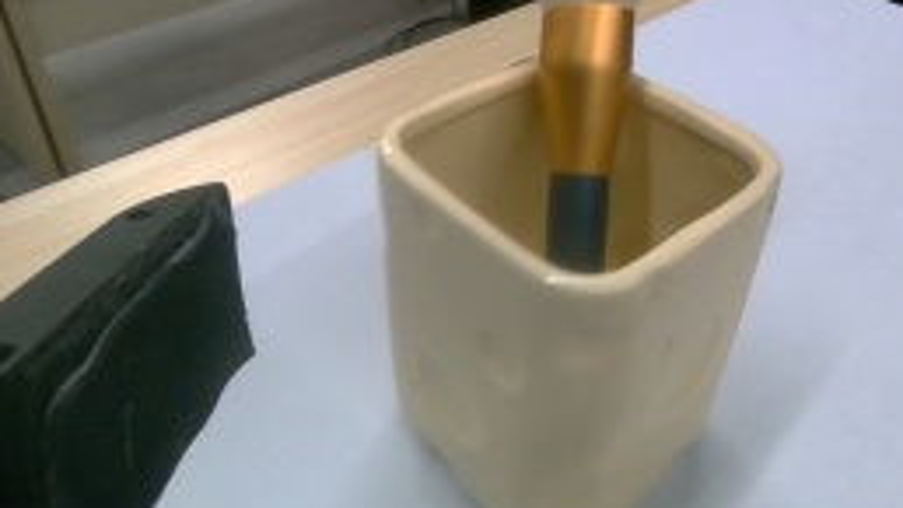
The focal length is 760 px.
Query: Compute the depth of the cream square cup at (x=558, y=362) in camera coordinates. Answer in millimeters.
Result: 163 mm
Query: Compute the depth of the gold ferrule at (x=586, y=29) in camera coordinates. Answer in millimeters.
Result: 201 mm
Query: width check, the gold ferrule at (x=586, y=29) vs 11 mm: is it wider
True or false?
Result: true
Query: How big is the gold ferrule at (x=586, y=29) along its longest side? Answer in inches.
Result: 1.8 in
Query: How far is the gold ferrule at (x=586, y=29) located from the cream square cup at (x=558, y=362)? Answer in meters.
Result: 0.087 m
